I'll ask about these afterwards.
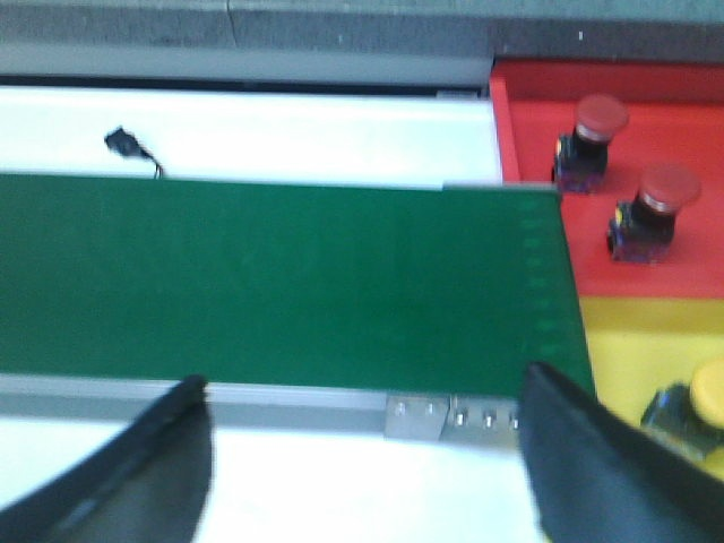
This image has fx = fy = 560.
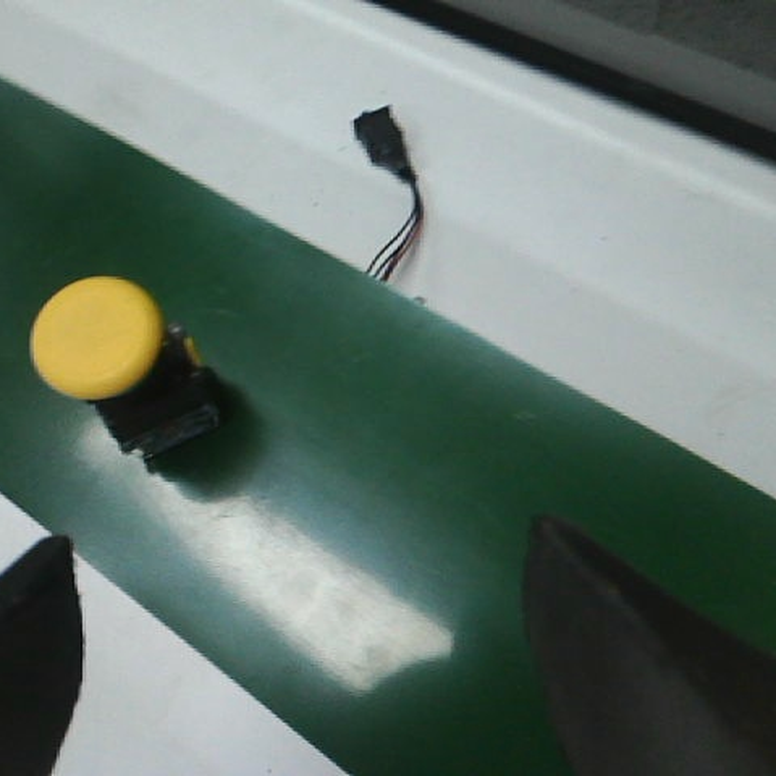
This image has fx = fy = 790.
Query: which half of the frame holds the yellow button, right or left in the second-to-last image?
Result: Right
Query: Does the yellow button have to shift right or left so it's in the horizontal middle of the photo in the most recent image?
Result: Right
